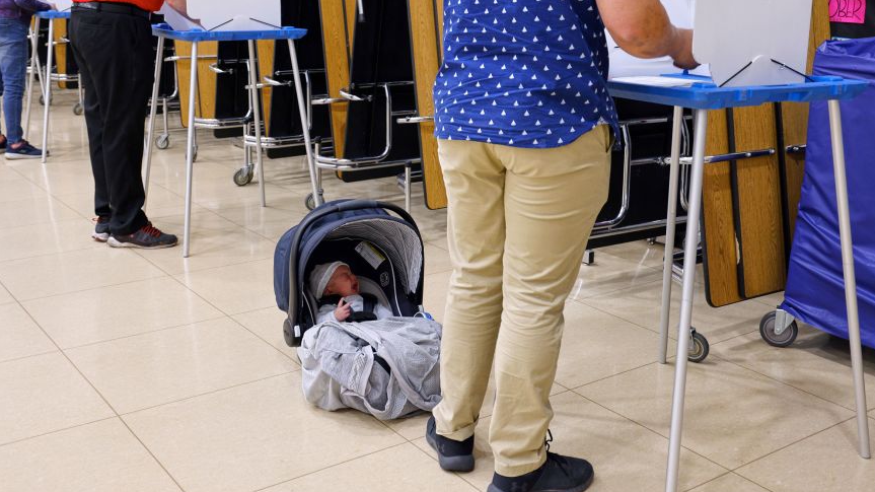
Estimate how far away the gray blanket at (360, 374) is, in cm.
224.2
